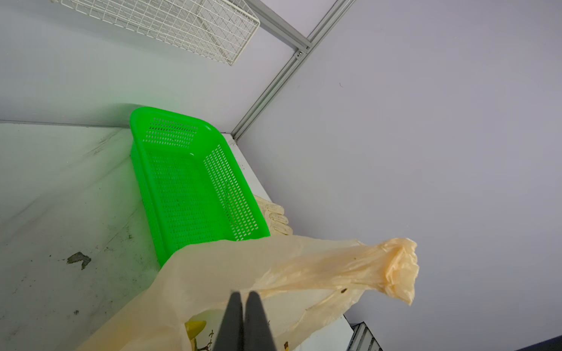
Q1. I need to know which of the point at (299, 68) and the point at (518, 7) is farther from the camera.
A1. The point at (299, 68)

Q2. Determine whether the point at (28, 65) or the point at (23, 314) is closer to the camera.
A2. The point at (23, 314)

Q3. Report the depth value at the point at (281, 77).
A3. Approximately 34.3 inches

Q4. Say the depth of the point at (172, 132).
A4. Approximately 24.5 inches

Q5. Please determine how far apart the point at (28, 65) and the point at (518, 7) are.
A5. Approximately 38.8 inches

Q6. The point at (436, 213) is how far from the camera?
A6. Approximately 28.4 inches

